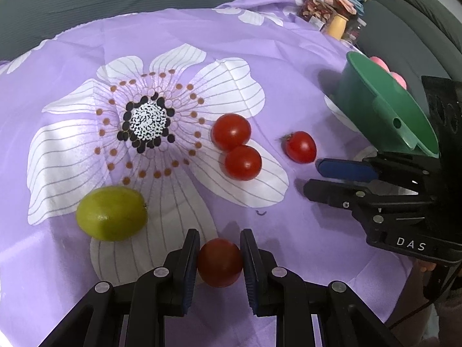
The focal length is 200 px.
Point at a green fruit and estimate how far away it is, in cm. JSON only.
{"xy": [112, 213], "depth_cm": 9.9}
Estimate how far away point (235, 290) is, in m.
0.116
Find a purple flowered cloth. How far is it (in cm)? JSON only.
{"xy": [164, 32], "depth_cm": 23.9}
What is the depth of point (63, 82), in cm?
15.8
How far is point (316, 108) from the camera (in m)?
0.189
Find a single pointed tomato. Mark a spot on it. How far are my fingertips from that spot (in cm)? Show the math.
Where the fingertips would meet: pixel (220, 234), depth: about 13.1 cm
Single pointed tomato: pixel (299, 146), depth: about 16.3 cm
Forward = object depth - fingertip depth = 16.3 - 13.1 = 3.2 cm
Right of the fingertips: about 6.9 cm
Down from the fingertips: about -6.6 cm
Total distance = sqrt(forward^2 + right^2 + down^2) = sqrt(3.2^2 + 6.9^2 + (-6.6)^2) = 10.1 cm
